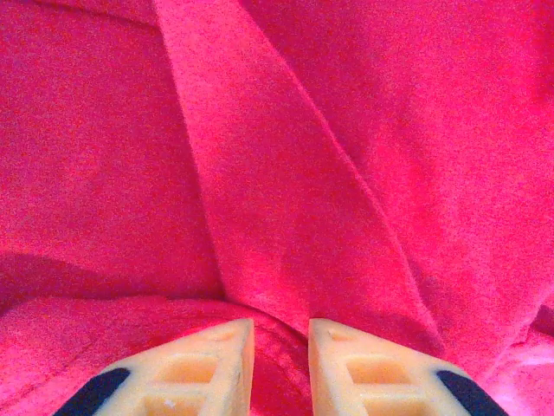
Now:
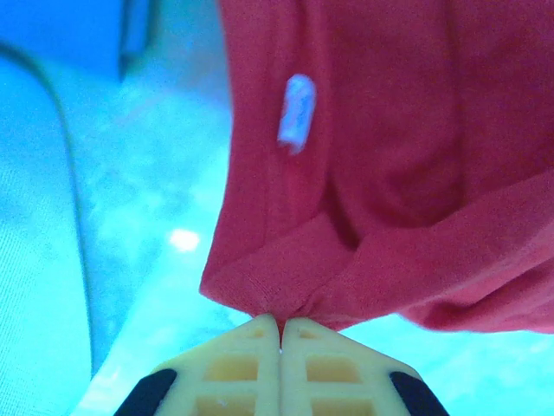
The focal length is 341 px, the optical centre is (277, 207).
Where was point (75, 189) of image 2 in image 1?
out of view
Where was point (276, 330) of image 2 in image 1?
on the gripper
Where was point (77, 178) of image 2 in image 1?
out of view
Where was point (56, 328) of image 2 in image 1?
out of view
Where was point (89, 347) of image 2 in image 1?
out of view
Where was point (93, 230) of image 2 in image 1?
out of view
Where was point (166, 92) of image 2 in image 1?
out of view
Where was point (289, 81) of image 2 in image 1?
out of view
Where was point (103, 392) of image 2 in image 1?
out of view
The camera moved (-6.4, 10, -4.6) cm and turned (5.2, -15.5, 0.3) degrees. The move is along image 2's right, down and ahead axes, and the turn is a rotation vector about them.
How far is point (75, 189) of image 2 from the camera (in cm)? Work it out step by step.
Match in image 1: out of view, so can't triangulate
Depth: about 17.4 cm
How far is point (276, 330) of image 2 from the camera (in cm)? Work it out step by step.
Match in image 1: it moves with the camera, so can't triangulate
Depth: about 8.1 cm
